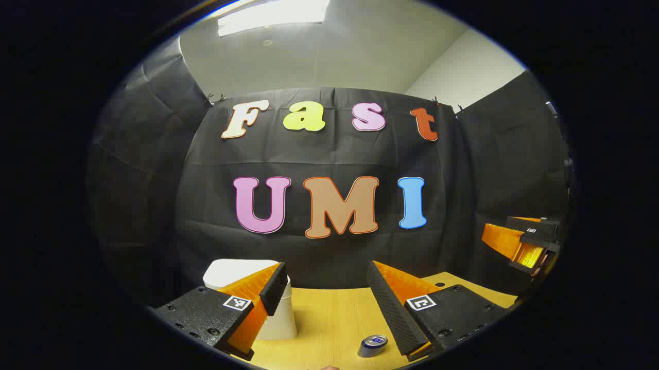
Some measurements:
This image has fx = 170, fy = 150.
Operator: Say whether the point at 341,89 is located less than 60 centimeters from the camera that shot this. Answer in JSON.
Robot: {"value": false}
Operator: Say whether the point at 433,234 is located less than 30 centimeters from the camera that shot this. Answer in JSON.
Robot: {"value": false}
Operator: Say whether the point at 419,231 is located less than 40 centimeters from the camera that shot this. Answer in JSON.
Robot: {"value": false}
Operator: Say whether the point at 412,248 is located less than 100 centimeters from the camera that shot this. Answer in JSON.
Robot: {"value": true}
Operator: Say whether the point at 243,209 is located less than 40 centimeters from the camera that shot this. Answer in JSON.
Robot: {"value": false}
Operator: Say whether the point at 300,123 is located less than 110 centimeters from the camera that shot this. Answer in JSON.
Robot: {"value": true}
